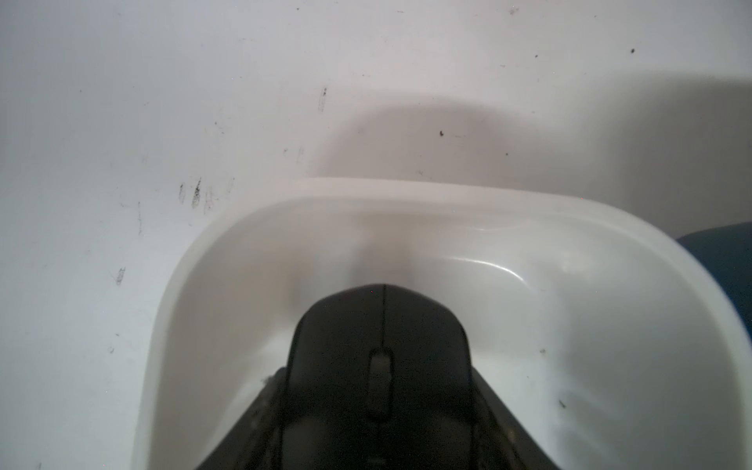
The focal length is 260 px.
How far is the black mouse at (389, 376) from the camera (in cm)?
7.5
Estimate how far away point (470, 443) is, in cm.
6.9
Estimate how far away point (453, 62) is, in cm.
15.0
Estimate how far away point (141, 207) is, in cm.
15.5
